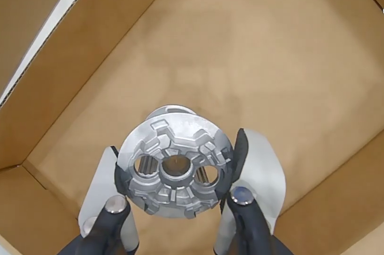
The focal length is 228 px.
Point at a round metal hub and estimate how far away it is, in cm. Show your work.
Position in the image: (172, 175)
Edges: (143, 208), (210, 121)
Apparent size = √((210 - 143)² + (208 - 121)²) = 110 px
Real size ≈ 5.4 cm
Depth = focal length · real size / apparent size = 228 · 5.4 / 110 = 11.2 cm
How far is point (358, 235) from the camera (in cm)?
14.0
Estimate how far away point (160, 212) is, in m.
0.113
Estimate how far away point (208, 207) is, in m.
0.113
